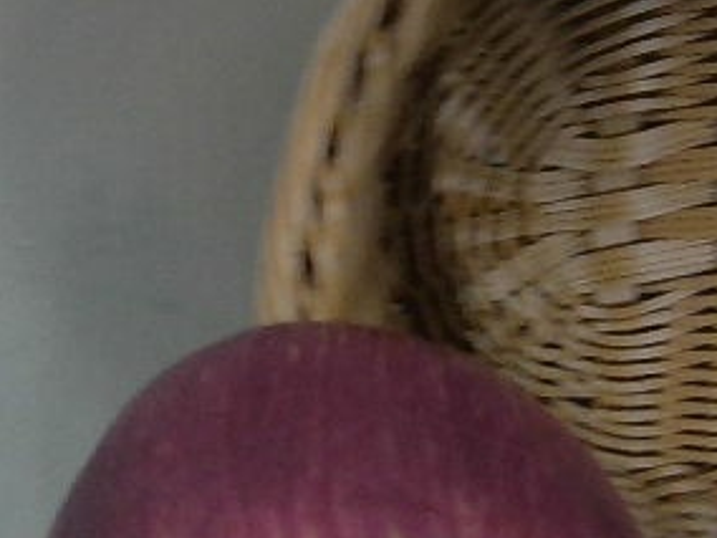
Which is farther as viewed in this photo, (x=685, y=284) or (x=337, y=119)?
(x=685, y=284)

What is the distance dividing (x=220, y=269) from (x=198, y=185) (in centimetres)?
2.4

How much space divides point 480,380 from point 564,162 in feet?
0.544

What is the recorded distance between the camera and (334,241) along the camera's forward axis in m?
0.240

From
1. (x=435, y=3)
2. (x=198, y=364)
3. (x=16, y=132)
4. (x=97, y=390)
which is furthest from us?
(x=97, y=390)

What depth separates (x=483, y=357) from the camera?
32.0cm

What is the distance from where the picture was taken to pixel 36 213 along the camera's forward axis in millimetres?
298

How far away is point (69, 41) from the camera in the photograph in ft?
0.943

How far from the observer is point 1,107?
0.949ft

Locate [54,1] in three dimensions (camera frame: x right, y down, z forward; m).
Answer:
(-0.075, -0.067, 0.284)

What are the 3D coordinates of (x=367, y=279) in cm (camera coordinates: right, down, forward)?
(0.2, 0.2, 28.3)

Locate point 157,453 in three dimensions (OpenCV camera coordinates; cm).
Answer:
(-2.3, 2.1, 13.5)

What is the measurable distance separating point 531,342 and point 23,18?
156 mm

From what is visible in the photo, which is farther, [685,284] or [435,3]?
[685,284]

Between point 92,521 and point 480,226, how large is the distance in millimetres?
190

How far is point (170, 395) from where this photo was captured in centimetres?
14.7

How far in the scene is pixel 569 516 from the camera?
0.131 metres

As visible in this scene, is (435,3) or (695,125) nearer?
(435,3)

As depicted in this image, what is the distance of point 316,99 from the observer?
23.2cm

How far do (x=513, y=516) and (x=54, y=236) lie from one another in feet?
0.665

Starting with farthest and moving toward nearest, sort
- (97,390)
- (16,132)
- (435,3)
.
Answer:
(97,390) > (16,132) > (435,3)

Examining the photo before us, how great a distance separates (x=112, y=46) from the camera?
0.290 m

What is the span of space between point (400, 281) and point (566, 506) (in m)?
0.179
